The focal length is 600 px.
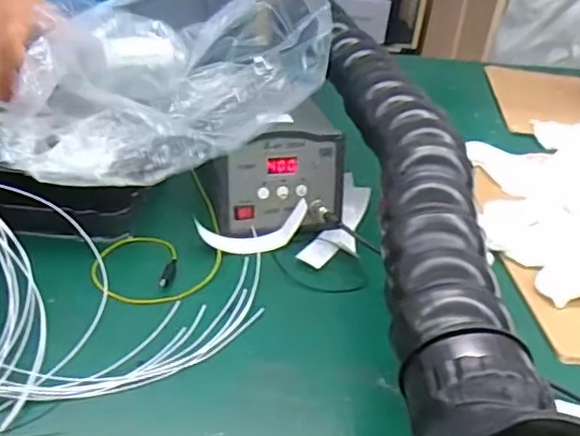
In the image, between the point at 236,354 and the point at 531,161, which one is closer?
the point at 236,354

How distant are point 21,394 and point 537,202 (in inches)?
21.66

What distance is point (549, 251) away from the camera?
599 millimetres

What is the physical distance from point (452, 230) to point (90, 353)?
12.29 inches

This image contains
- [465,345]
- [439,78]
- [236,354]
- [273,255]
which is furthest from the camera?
[439,78]

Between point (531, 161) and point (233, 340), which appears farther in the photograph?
point (531, 161)

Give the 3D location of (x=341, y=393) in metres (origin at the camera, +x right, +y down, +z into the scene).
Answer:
(0.038, 0.129, 0.448)

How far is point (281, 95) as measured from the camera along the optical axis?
61.3cm

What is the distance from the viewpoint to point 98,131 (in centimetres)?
54.6

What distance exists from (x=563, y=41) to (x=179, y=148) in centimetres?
86.6

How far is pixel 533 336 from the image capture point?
0.52 m

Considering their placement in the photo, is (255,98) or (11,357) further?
(255,98)

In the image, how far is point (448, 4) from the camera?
8.316 feet

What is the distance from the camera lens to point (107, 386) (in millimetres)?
422

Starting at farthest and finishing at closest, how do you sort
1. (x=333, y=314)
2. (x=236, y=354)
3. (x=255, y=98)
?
(x=255, y=98), (x=333, y=314), (x=236, y=354)

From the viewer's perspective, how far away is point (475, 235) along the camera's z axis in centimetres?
43.4

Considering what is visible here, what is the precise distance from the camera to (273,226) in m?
0.60

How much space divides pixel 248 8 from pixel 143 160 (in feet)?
0.62

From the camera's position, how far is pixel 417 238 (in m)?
0.44

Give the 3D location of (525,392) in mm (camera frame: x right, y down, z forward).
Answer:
(122, 90, 321)

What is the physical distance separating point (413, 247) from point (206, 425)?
19.0 centimetres

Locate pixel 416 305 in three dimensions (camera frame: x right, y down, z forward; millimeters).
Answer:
(83, 57, 400)

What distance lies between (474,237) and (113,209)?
327 millimetres
